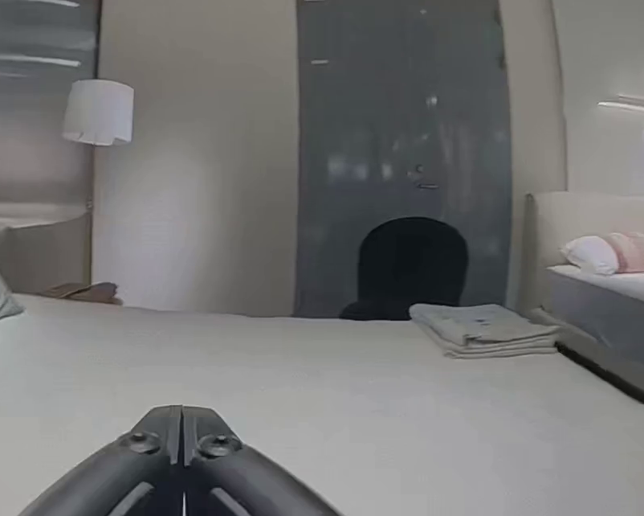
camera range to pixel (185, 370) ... 85.5 centimetres
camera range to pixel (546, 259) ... 276.8 centimetres
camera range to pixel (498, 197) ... 295.6 centimetres
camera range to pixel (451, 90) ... 285.4 centimetres
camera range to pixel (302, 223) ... 288.9 centimetres
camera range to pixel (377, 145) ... 286.8 centimetres
